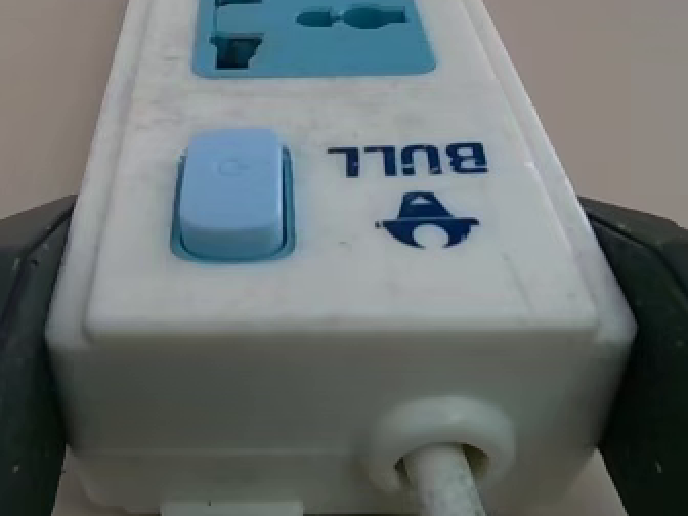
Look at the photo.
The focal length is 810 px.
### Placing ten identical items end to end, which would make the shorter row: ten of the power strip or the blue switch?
the blue switch

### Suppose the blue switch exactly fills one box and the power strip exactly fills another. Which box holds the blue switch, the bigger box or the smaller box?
the smaller box

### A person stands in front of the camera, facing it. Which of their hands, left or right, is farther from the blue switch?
left

